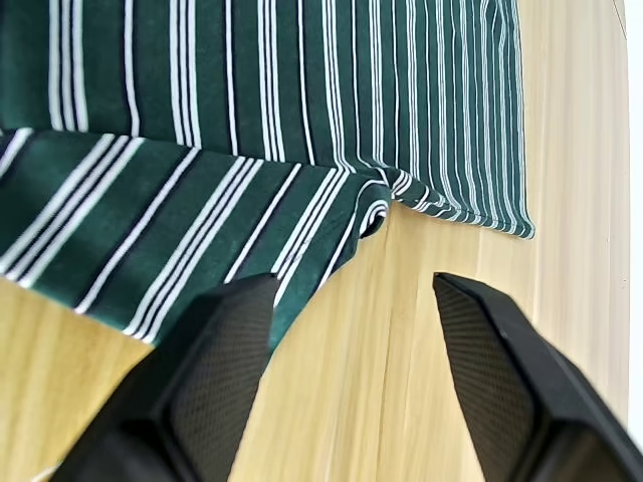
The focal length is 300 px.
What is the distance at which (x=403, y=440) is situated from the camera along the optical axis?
22.2cm

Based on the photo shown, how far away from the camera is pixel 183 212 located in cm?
12.9

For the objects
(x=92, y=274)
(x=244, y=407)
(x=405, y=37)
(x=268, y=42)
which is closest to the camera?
(x=244, y=407)

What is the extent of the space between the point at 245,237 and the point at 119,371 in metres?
0.073

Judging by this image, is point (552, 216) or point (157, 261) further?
point (552, 216)

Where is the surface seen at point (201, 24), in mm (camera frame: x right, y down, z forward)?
(-56, -104, 136)

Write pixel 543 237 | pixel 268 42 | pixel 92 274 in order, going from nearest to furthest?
pixel 92 274, pixel 268 42, pixel 543 237

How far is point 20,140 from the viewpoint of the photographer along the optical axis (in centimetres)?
9.7

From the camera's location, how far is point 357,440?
194mm

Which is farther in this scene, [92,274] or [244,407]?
[92,274]

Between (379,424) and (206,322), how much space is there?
0.183 metres

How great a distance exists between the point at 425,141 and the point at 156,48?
19.7cm

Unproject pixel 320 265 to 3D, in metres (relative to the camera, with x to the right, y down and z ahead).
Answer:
(-0.004, 0.004, 0.171)

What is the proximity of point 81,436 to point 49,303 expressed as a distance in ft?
0.268

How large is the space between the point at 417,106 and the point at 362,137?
0.079 m

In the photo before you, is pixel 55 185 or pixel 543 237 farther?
pixel 543 237

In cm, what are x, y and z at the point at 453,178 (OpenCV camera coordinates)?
(11.4, -7.2, 27.7)

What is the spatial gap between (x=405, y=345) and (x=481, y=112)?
0.255 meters

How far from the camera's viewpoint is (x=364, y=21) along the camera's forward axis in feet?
0.674

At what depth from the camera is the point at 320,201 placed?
16.9cm

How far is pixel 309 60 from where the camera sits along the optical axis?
0.173 metres

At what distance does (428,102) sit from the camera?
256mm

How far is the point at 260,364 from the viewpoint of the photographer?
0.089 metres
